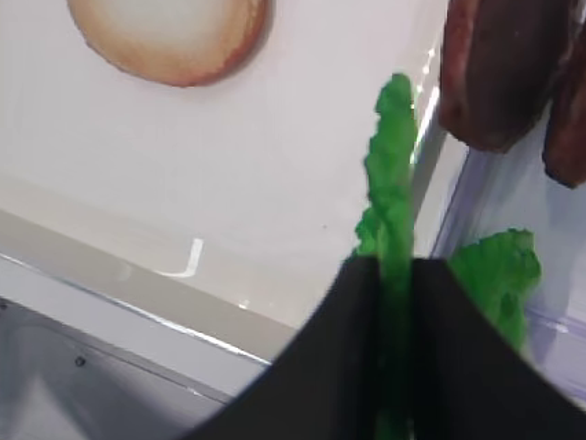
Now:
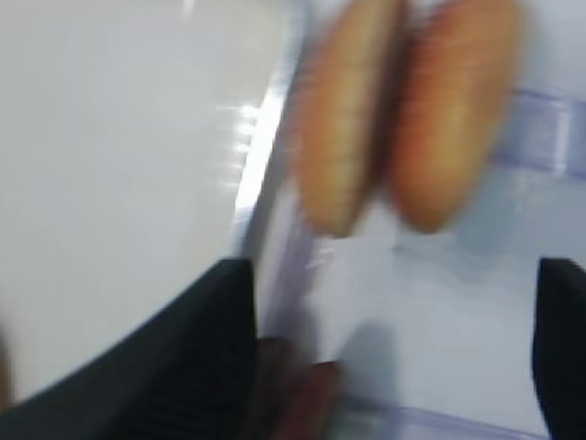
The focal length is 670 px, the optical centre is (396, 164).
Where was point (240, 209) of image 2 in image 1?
out of view
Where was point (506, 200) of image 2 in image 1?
out of view
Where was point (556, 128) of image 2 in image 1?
out of view
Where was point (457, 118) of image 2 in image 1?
out of view
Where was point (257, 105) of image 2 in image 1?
out of view
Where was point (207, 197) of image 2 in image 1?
out of view
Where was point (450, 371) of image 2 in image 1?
out of view
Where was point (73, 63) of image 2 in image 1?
out of view
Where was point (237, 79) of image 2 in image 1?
out of view
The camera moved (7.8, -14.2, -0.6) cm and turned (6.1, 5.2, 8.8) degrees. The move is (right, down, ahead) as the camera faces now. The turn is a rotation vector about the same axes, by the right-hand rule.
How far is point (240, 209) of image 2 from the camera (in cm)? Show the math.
In image 1: out of view, so can't triangulate
Depth by eye ≈ 30.1 cm
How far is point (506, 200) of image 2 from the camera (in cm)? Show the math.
In image 1: out of view, so can't triangulate
Depth by eye ≈ 29.5 cm
